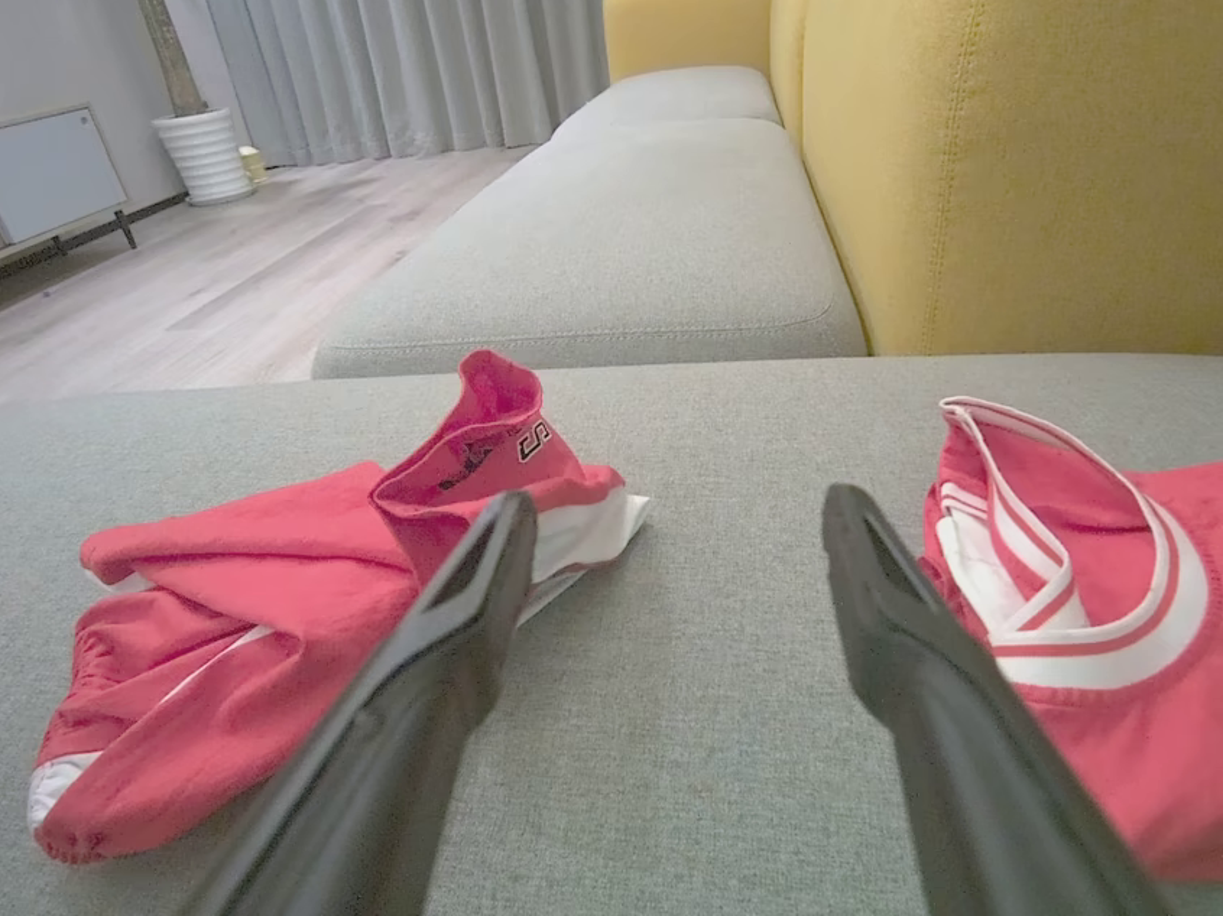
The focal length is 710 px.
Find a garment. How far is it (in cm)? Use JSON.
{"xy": [233, 598], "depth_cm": 25.7}
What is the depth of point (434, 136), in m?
3.710
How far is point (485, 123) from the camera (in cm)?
365.5
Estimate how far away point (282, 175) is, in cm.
359.5
